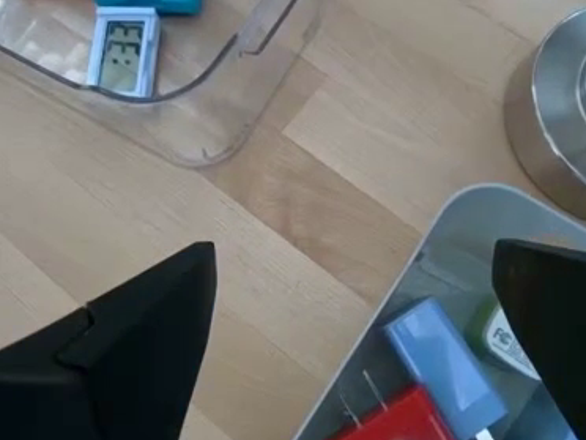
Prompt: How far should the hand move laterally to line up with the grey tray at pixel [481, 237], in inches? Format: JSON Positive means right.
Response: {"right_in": 2.6}

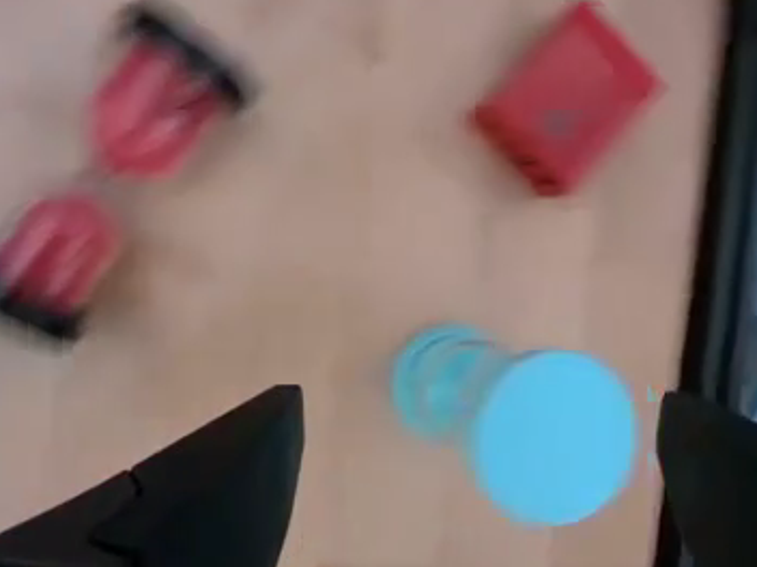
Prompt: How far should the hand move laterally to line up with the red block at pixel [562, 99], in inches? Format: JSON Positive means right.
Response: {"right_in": 1.6}

